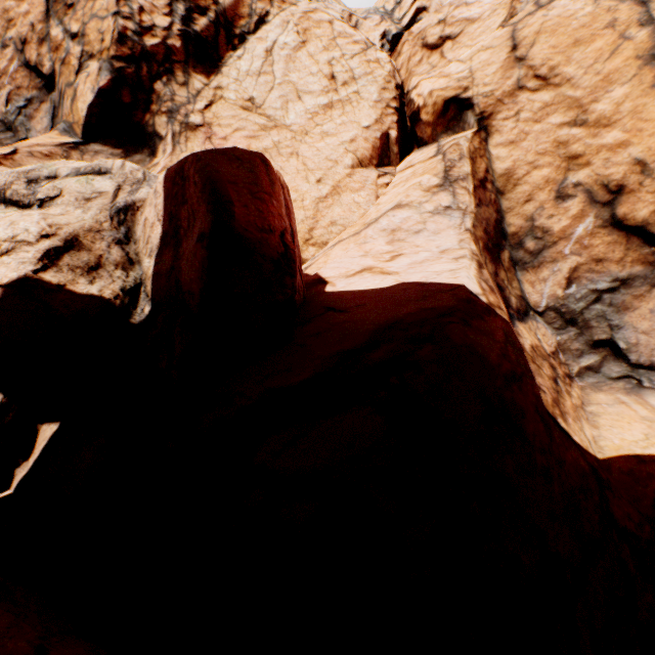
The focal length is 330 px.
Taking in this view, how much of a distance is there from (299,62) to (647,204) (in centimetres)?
1727

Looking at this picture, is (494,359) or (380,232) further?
(380,232)

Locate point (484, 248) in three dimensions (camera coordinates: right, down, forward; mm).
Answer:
(5674, -2865, 11828)

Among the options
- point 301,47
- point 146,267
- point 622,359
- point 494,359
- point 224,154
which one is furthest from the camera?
point 301,47

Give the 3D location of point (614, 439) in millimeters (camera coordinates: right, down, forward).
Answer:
(7889, 3080, 9000)

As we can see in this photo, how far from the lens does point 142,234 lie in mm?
7246

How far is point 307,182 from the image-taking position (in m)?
13.9

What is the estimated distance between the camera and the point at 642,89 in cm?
1195

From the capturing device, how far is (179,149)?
14945mm

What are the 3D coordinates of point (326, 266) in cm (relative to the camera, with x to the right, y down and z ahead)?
(-1, -175, 940)

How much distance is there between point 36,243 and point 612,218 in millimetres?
17300

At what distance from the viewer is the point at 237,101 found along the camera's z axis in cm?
1648

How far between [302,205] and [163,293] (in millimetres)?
8614

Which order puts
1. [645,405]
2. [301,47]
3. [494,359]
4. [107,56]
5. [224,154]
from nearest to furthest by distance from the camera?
[494,359] < [224,154] < [645,405] < [107,56] < [301,47]

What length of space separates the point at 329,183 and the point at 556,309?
34.1 ft

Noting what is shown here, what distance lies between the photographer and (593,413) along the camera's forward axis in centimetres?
1011

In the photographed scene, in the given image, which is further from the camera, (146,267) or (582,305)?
(582,305)

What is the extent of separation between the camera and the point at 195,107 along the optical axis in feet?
51.9

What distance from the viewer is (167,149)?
15336 mm

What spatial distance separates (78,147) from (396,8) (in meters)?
21.6

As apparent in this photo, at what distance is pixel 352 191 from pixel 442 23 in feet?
43.3

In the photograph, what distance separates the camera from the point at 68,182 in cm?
798

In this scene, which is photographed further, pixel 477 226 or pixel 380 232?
pixel 477 226
